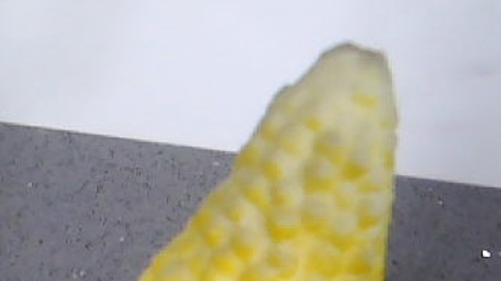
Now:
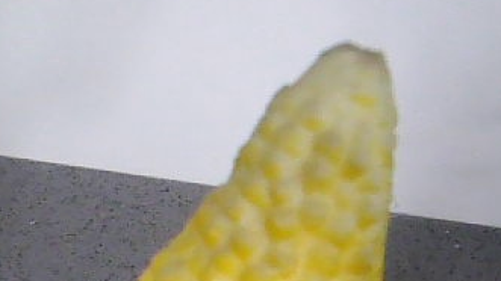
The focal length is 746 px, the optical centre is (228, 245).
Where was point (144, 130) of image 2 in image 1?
[137, 94]
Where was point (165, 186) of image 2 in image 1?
[158, 149]
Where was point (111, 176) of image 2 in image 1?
[106, 139]
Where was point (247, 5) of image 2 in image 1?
out of view
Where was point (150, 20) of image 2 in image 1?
out of view
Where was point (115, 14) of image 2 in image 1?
out of view
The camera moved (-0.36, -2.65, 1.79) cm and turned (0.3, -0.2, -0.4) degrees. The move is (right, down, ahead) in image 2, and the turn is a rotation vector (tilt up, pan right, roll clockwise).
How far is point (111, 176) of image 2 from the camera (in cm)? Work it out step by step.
Same point in image 1: (106, 139)
Lens distortion: small
With the camera's turn undone = (106, 139) rotated by (-0.3, 0.2, 0.4) degrees = (109, 142)
Shift in y = 142 - 176 = -34 px
Pixels from centre = 142 - 245 = -103 px
Depth = (focal length · move down - pixels from centre · move ahead) / shift = (746 · (-2.65) - (-103) · 1.79) / (-34) = (-1976.9 - (-184.37)) / (-34) = -1792.53 / (-34) = 52.7 cm
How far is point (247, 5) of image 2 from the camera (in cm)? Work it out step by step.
Same point in image 1: out of view, so can't triangulate
Estimated depth ≈ 40.5 cm
